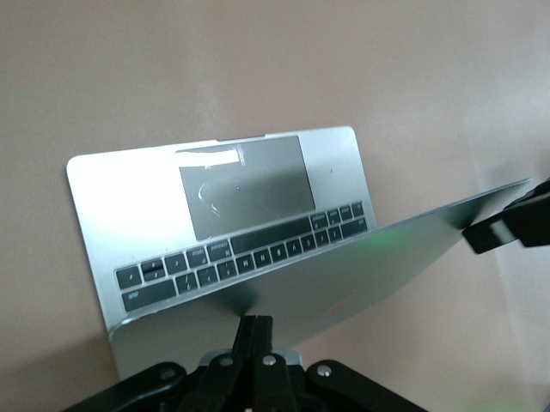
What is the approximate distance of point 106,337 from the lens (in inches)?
10.13

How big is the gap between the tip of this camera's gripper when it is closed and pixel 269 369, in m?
0.05

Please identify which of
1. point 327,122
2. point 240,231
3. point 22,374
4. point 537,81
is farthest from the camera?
point 537,81

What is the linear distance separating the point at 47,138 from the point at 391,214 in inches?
14.63

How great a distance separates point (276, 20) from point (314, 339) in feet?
1.16

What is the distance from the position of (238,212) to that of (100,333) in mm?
150

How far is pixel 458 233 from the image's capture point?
0.34m

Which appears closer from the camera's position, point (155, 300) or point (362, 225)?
point (155, 300)

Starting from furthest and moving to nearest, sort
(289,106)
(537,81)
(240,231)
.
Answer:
1. (537,81)
2. (289,106)
3. (240,231)

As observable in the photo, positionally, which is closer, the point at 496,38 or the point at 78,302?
the point at 78,302

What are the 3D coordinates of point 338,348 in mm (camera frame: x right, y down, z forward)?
(66, 153, 364)

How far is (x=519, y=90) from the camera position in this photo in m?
0.64

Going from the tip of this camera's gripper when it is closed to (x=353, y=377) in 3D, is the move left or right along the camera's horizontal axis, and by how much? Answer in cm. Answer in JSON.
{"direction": "right", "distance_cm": 3.5}

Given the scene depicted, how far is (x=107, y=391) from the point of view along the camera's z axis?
0.330ft

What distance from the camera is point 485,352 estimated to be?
50.0 centimetres

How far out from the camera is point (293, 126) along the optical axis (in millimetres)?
366

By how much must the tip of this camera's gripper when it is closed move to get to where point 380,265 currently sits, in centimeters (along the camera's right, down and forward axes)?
(9.8, -1.4, 11.9)

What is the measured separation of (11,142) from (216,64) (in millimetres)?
185

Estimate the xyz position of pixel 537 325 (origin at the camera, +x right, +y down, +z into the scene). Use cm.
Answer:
(46.1, 20.6, 58.6)

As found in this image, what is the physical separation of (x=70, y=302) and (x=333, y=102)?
0.33 metres

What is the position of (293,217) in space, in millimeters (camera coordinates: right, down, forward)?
(16, 8, 348)

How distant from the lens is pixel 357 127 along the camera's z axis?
16.28 inches

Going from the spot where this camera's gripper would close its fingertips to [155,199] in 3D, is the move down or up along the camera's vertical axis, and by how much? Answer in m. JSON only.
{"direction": "up", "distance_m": 0.071}

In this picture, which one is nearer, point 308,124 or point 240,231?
point 240,231

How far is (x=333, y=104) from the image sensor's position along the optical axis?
399 mm

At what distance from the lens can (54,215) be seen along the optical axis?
24.8 cm

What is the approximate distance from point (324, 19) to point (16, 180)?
36.7cm
